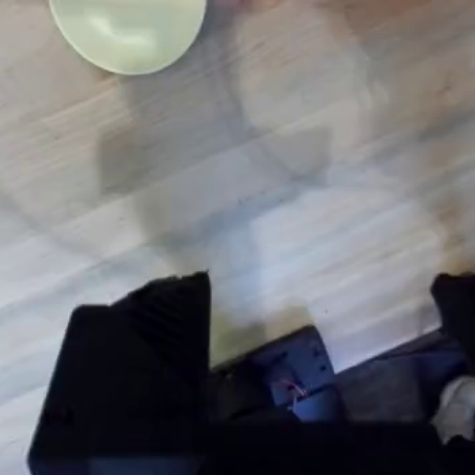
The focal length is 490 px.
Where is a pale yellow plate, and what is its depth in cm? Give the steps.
Pixel: (130, 35)
Edge pixels: (65, 37), (194, 37)
Size in the image = 194 - 65 = 129 px
Physical size ~ 9.6 cm
Distance from the camera = focal length * physical size / size in the image = 490 * 9.6 / 129 = 36.5 cm
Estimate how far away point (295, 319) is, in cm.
49.7
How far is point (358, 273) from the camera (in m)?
0.488
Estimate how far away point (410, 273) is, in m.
0.498
